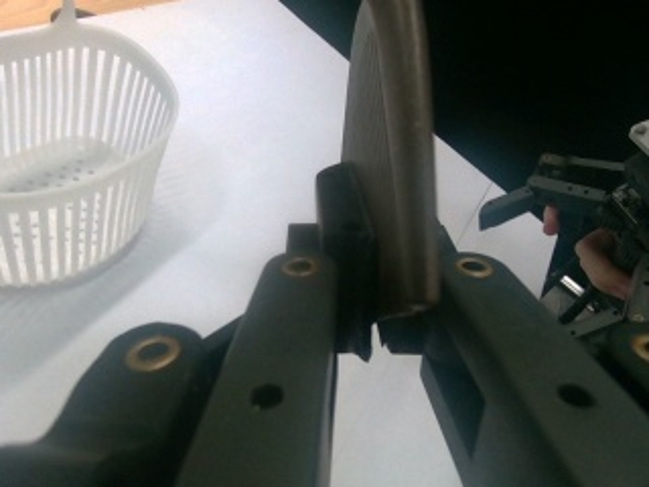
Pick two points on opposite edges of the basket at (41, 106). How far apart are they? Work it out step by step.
Physical size: about 13.3 cm
Opposite edges: (40, 29), (40, 283)
Size in pixels = 283 - 29 = 254 px
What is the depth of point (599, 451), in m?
0.047
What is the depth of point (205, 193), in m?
0.339
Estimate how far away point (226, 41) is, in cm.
46.5
